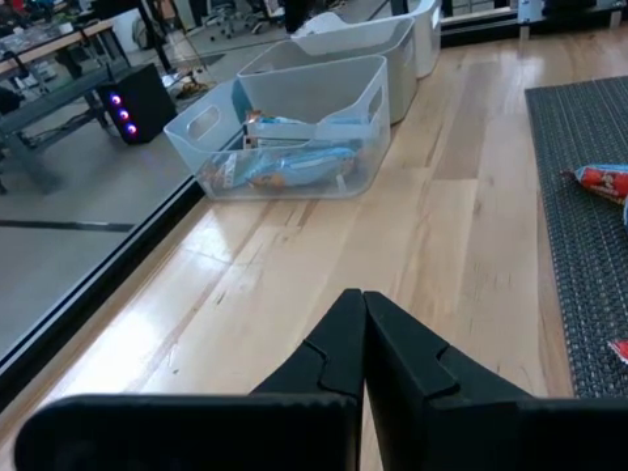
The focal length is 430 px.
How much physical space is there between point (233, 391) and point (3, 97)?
330.8 centimetres

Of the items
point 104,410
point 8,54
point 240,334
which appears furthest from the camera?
point 8,54

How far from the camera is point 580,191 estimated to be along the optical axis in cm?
29.1

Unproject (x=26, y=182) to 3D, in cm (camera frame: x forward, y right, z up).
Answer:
(319.6, -212.3, 39.2)

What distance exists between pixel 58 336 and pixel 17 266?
2.35m

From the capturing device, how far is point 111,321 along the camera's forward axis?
0.33m

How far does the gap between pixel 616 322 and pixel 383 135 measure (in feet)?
0.84

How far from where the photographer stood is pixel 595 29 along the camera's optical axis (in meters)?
0.51

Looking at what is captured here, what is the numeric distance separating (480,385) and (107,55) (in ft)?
12.22

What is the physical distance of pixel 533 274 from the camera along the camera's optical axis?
246mm

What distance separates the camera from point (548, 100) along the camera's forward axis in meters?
0.41

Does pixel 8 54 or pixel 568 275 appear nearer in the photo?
pixel 568 275

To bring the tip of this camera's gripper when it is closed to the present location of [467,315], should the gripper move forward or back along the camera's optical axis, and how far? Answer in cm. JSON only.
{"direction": "forward", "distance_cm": 12.9}

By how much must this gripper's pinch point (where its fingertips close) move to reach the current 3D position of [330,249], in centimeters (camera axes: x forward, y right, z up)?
(21.2, -0.2, 1.0)

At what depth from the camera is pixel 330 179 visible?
0.37 m

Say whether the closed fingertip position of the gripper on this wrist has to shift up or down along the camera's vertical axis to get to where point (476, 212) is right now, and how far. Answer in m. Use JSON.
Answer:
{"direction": "up", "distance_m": 0.037}

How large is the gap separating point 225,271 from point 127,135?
10.529 feet

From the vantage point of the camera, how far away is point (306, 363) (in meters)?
0.07

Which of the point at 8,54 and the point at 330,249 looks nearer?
the point at 330,249

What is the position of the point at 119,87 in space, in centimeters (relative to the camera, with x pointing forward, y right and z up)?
(292.2, -131.7, 100.9)

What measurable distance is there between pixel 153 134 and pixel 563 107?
3205mm

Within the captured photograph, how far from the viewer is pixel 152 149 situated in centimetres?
299.3

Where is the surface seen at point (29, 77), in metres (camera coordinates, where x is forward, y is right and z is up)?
(2.865, -1.884, 1.045)

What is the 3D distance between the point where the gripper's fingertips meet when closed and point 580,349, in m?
0.15

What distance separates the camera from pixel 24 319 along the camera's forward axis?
5.895 ft

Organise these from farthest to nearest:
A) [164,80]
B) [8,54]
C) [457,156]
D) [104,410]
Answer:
[164,80] > [8,54] > [457,156] > [104,410]

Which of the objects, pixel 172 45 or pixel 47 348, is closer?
pixel 47 348
